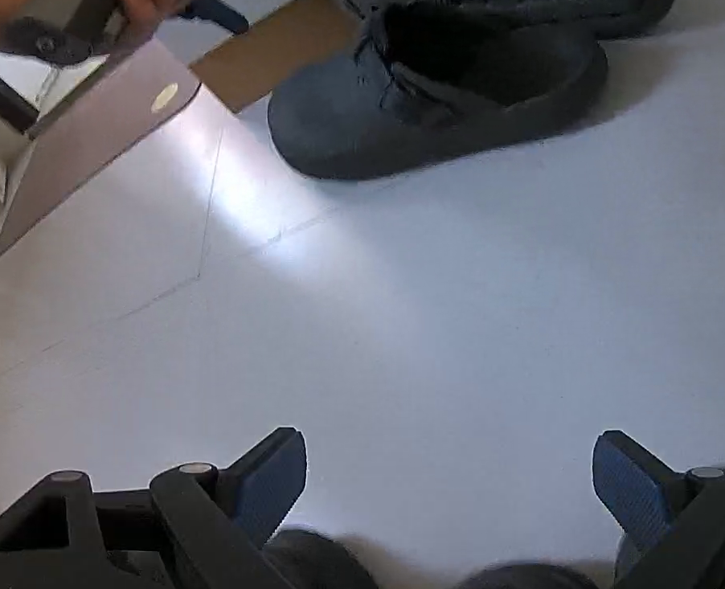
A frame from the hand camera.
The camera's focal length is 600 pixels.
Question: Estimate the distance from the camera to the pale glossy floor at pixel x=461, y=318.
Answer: Roughly 37.2 cm.

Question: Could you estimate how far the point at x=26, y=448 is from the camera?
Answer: Roughly 61.5 cm.

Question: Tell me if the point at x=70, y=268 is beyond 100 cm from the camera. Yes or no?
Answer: No.

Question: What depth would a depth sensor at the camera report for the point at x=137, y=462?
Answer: Roughly 48.5 cm.

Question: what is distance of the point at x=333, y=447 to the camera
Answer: Roughly 37.9 cm.

